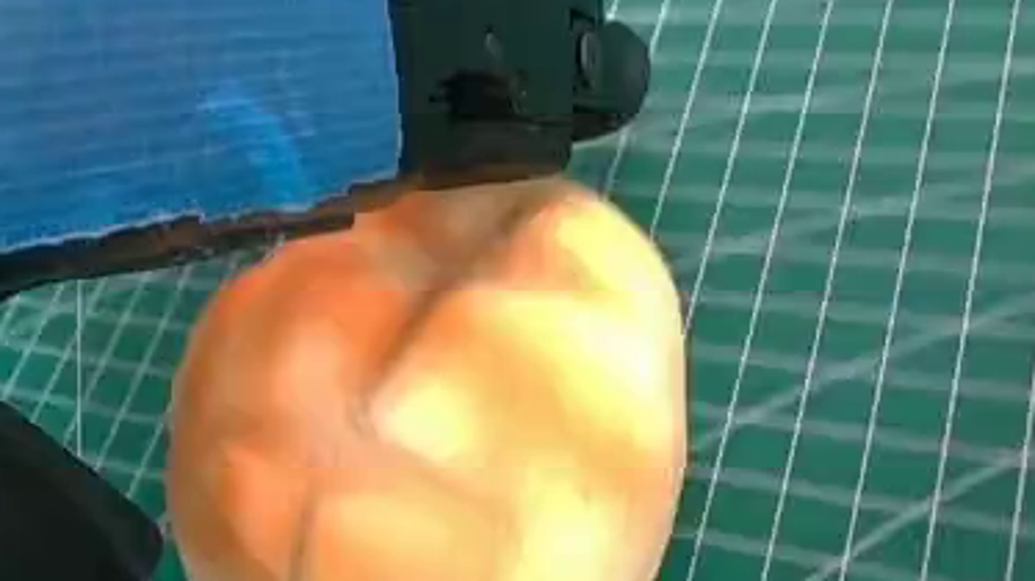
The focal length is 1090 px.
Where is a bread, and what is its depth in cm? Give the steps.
Pixel: (430, 405)
Opposite edges: (166, 480), (685, 433)
Apparent span = √((685 − 166)² + (480 − 433)²) = 521 px
Physical span ≈ 6.5 cm
Distance = focal length × physical span ÷ apparent span = 1090 × 6.5 ÷ 521 = 13.6 cm
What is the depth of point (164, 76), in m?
0.07
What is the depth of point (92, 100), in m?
0.06
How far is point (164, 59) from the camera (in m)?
0.07
